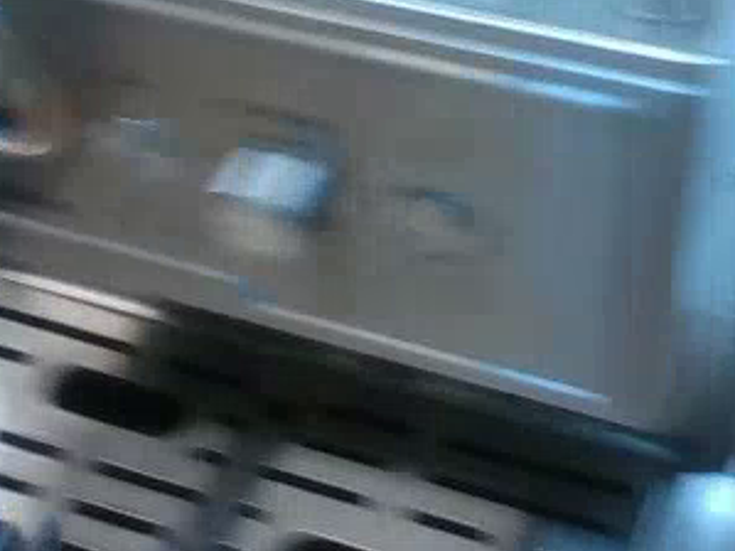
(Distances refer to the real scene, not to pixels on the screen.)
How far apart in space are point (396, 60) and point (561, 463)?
273 mm

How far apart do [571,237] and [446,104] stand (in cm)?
3.4

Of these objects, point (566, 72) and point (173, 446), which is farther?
point (173, 446)

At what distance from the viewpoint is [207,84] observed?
0.904 feet

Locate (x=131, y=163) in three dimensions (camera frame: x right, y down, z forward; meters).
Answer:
(-0.047, -0.023, 0.304)

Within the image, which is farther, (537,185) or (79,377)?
(79,377)

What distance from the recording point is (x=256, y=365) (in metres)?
0.54

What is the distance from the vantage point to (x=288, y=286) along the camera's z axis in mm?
314

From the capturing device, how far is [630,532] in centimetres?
47.9

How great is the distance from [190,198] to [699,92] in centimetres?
11.6

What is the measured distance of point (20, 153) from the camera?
31.8 cm

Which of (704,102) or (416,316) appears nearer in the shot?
(704,102)

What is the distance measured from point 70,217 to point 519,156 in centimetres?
11.6

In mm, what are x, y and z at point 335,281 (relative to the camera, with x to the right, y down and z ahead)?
(-7, 1, 305)

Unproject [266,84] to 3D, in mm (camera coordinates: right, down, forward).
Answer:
(-18, -34, 268)

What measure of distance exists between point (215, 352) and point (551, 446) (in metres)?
0.13

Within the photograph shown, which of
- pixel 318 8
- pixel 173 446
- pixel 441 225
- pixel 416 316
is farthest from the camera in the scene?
pixel 173 446

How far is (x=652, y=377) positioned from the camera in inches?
11.43

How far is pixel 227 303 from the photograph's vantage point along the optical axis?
1.078ft

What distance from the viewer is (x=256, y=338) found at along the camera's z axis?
1.779 feet

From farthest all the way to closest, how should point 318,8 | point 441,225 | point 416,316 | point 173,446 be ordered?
1. point 173,446
2. point 416,316
3. point 441,225
4. point 318,8

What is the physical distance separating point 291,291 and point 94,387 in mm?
242

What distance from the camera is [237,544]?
19.27 inches
